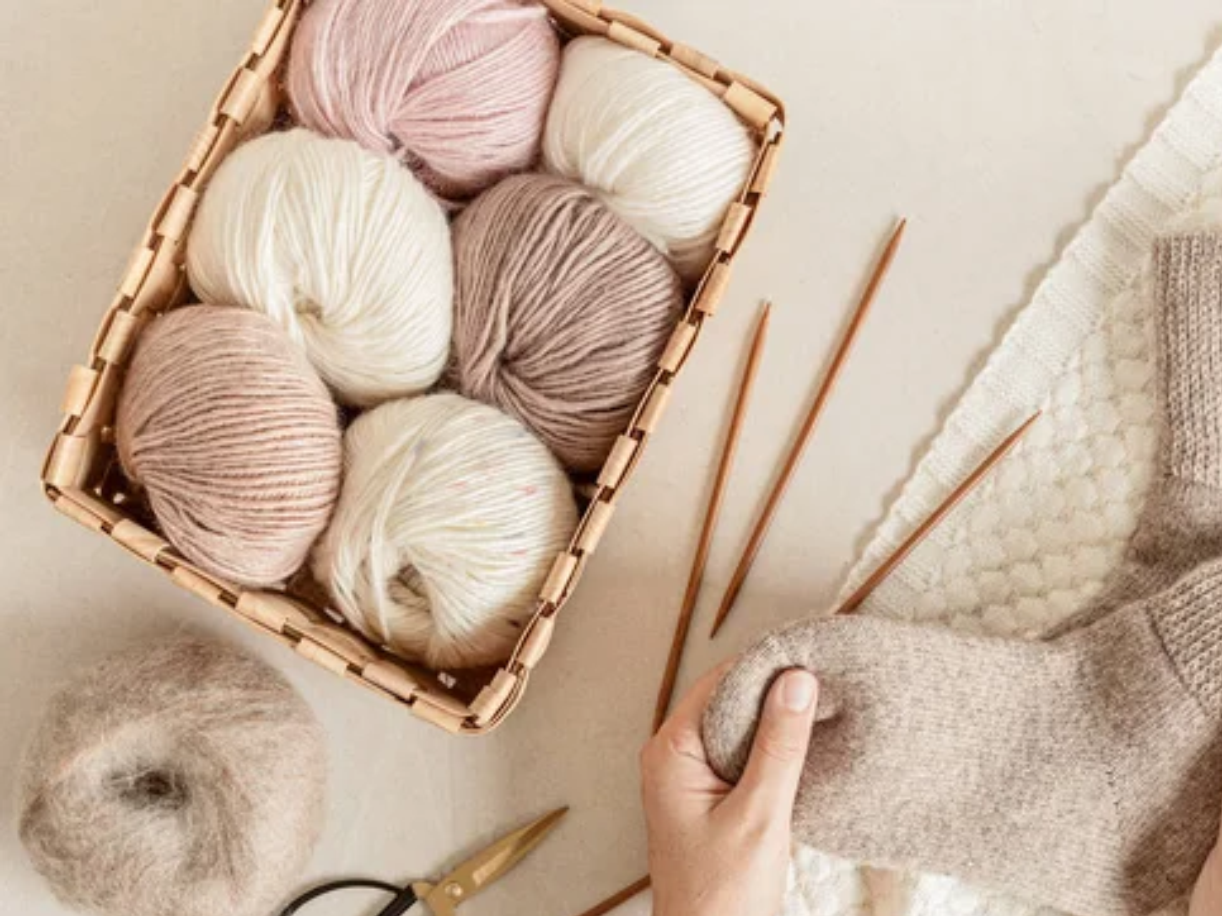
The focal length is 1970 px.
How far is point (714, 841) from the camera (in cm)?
78.9
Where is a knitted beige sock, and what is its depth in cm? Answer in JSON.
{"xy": [1091, 719], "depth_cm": 82.6}
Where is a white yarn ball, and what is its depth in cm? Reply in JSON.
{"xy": [332, 259], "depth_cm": 76.8}
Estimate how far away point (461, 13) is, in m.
0.784
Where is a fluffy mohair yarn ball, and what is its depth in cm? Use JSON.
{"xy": [173, 790], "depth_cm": 83.4}
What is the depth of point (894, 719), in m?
0.801
